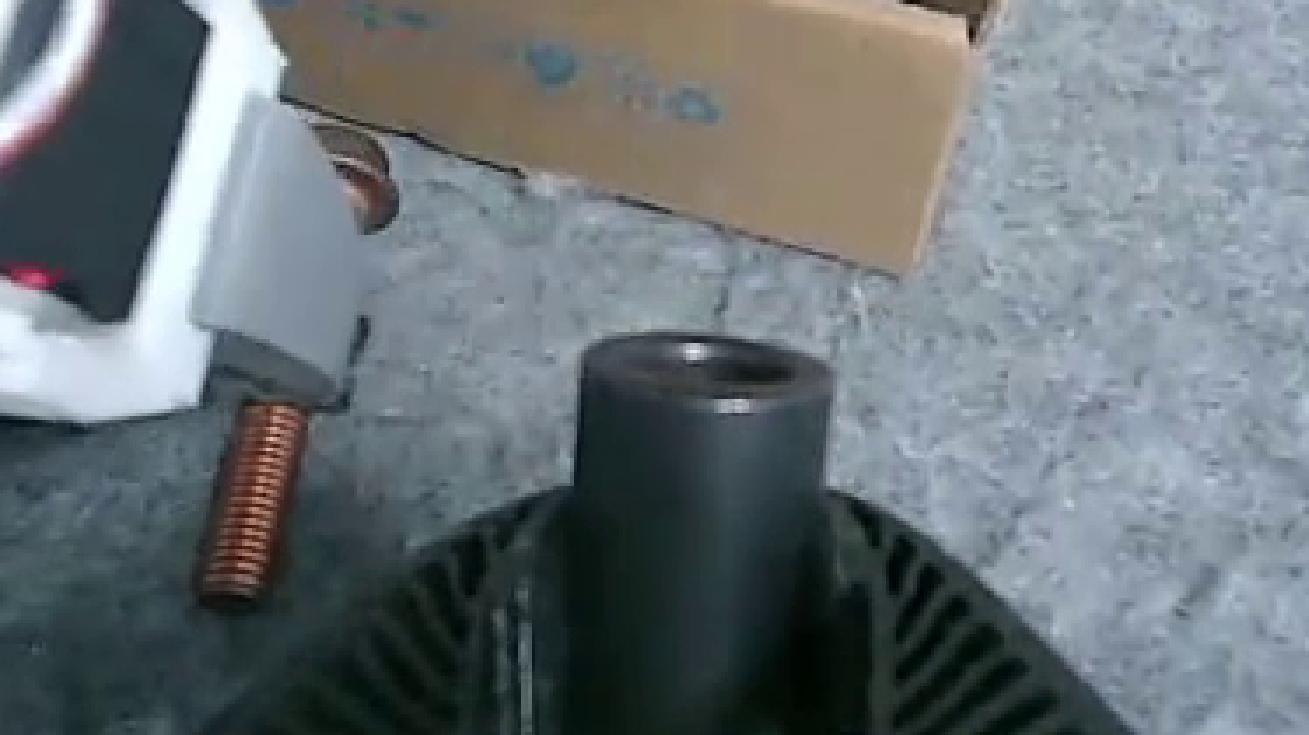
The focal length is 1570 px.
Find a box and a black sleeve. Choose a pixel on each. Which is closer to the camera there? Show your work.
Box: pixel (663, 78), depth: about 23.1 cm
Black sleeve: pixel (687, 568), depth: about 11.6 cm
Depths: 11.6 < 23.1
Answer: black sleeve
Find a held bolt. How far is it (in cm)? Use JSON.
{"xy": [264, 491], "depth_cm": 20.8}
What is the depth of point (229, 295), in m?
0.155
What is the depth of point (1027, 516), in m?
0.223
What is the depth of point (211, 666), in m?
0.199
